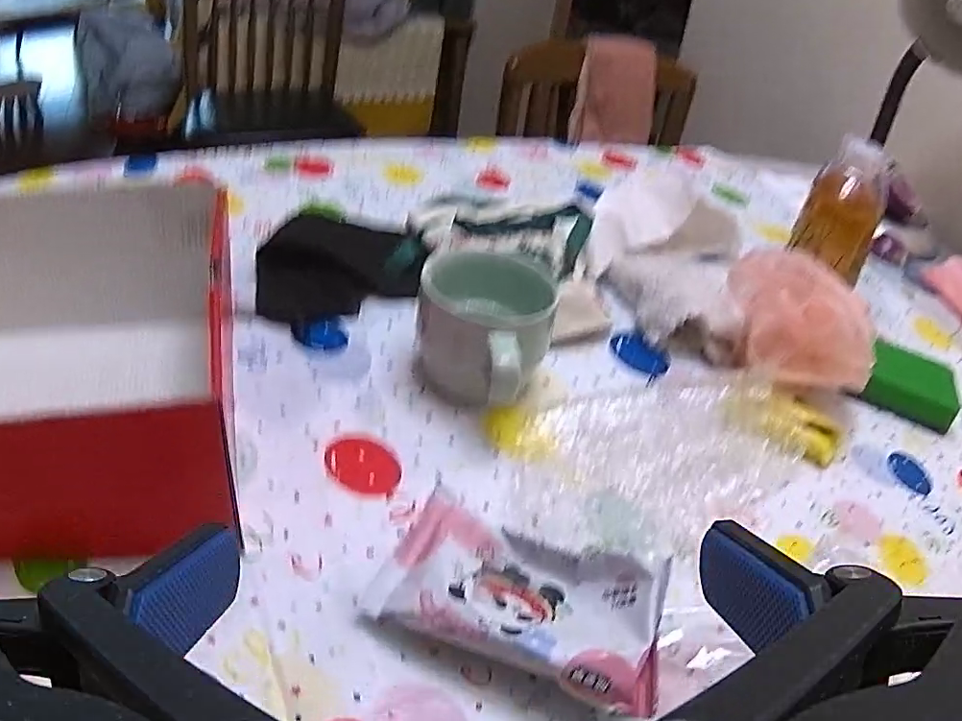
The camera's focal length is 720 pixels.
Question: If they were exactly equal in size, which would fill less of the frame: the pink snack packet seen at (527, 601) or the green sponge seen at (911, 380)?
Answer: the green sponge

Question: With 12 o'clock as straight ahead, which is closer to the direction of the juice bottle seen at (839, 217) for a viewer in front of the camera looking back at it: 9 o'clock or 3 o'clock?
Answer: 9 o'clock

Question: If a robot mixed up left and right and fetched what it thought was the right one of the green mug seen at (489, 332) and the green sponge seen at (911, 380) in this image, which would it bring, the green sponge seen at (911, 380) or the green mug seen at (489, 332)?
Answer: the green mug

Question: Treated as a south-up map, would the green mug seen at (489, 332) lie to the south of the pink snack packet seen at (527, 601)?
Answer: yes

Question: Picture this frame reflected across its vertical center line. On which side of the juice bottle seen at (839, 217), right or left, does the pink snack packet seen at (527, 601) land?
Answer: right

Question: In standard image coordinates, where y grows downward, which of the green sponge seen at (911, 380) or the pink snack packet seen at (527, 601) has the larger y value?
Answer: the pink snack packet

